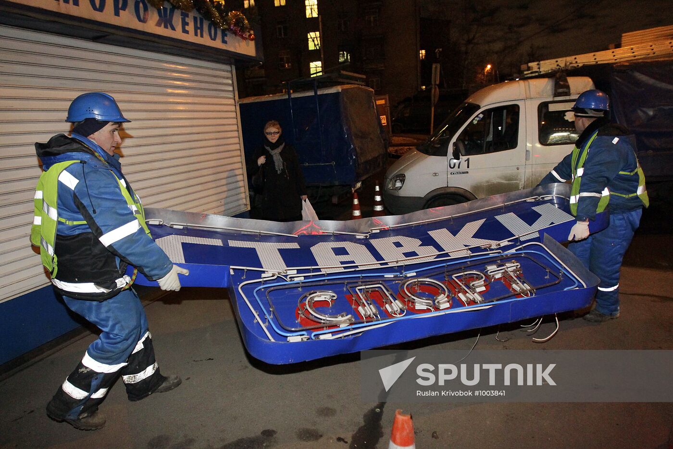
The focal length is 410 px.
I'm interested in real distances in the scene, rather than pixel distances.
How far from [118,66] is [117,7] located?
877 millimetres

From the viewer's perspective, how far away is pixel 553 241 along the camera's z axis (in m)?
3.68

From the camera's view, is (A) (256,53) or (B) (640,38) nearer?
(A) (256,53)

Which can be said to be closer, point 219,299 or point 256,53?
point 219,299

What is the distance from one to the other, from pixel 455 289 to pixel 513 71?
123ft

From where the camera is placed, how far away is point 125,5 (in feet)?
15.7

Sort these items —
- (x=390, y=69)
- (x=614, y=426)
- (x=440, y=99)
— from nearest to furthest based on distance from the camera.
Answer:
(x=614, y=426) < (x=440, y=99) < (x=390, y=69)

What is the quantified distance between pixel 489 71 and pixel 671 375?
32475 millimetres

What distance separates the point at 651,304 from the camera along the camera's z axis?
4828 mm

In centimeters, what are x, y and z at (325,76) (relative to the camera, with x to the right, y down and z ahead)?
(-23, -299, 838)

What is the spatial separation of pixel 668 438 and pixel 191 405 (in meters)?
3.55

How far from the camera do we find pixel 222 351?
436 cm

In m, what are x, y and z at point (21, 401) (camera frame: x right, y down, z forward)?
(-2.77, 1.55, 3.64)

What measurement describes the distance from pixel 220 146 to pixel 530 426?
20.7 ft

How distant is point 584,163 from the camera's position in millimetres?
4031

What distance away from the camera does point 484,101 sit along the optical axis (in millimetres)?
6516

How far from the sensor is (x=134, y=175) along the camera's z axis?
18.5 feet

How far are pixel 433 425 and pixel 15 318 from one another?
414cm

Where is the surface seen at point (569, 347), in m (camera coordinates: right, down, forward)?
(2.28, 1.20, 4.05)

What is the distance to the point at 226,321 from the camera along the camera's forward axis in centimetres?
504

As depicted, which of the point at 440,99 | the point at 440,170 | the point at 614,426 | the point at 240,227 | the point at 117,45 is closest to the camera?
the point at 614,426

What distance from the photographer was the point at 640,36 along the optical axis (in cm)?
1037

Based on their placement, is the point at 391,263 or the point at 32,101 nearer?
the point at 391,263
